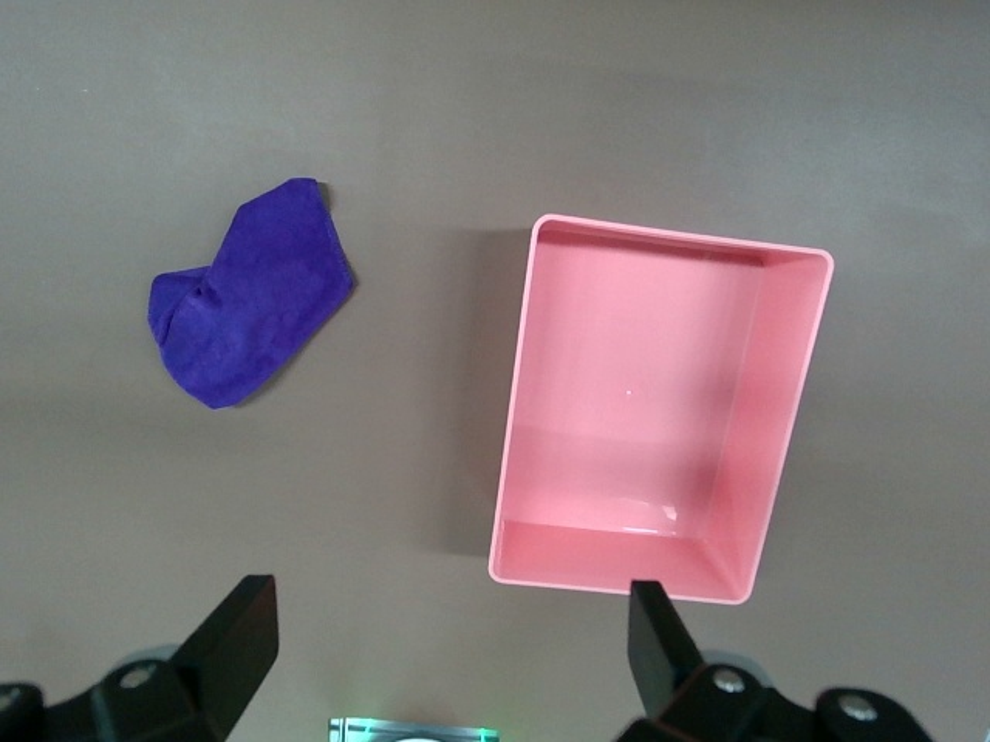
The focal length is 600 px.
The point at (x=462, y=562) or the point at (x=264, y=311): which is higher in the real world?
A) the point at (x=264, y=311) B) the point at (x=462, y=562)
A) the point at (x=264, y=311)
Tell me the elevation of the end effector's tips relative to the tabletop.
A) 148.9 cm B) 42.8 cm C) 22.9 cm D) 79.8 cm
B) 42.8 cm
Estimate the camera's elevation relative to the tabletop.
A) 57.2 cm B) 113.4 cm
A) 57.2 cm
